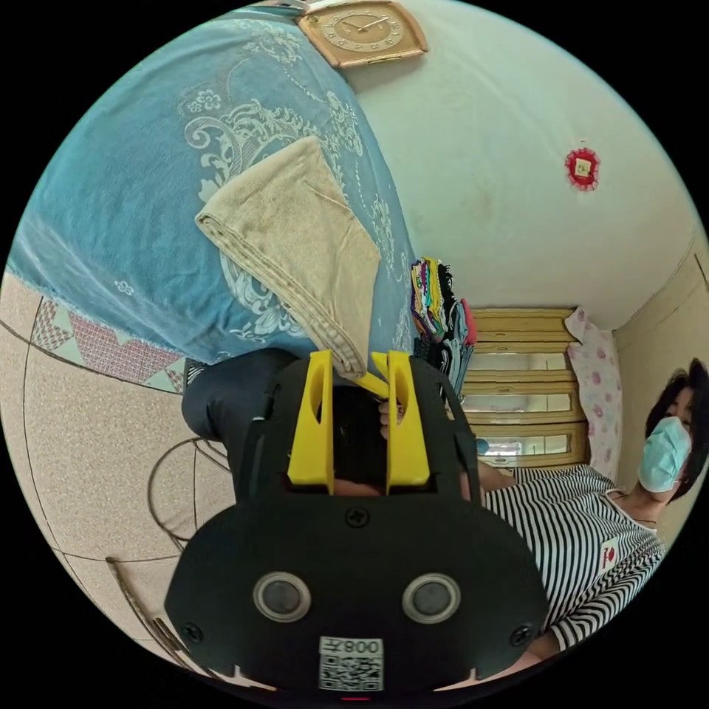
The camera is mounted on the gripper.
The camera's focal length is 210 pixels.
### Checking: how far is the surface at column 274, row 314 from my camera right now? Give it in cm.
41 centimetres

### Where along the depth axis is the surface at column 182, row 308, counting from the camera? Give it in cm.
28 centimetres

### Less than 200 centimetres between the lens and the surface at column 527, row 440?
no

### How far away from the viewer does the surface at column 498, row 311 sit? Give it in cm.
297 centimetres

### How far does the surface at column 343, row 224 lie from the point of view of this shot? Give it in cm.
57 centimetres

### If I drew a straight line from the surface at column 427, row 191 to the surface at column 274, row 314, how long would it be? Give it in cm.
199 centimetres

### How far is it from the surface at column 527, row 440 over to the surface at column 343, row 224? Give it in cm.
374 centimetres

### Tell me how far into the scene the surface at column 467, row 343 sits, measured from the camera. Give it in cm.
258 centimetres

